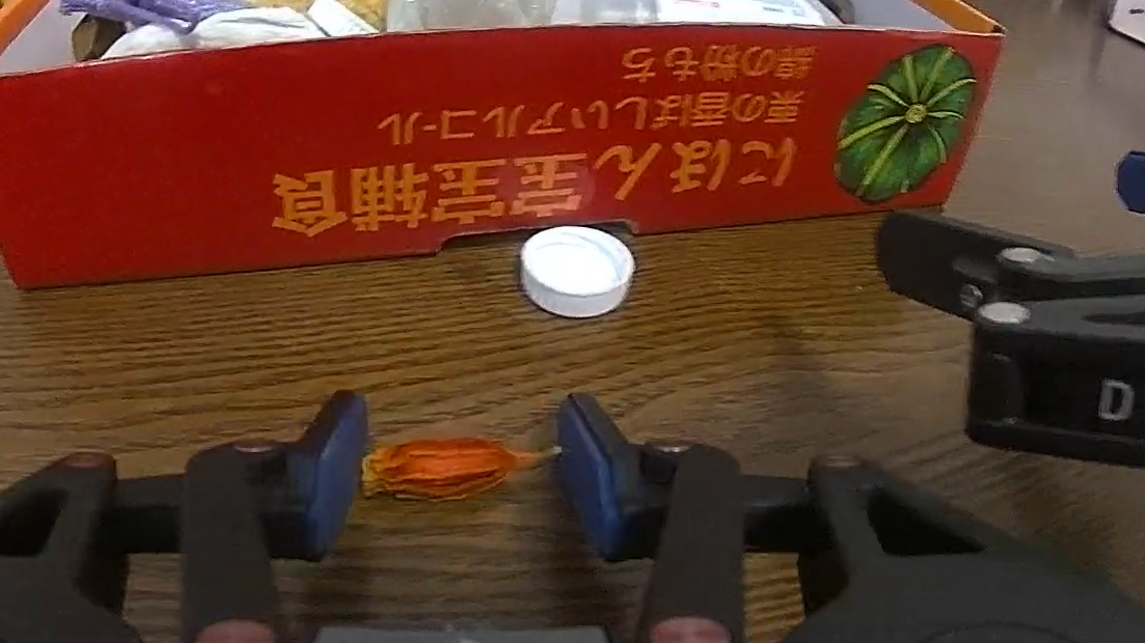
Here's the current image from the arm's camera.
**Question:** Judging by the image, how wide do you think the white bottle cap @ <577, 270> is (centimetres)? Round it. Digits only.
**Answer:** 3

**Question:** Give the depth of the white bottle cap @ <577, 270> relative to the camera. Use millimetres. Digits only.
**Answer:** 207

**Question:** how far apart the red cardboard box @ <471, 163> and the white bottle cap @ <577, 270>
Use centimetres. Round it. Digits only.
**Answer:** 4

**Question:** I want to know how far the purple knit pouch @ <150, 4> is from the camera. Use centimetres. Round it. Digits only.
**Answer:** 17

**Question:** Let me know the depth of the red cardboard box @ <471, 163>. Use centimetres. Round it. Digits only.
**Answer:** 21

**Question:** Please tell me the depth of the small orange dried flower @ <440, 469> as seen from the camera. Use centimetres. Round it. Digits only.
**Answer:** 15

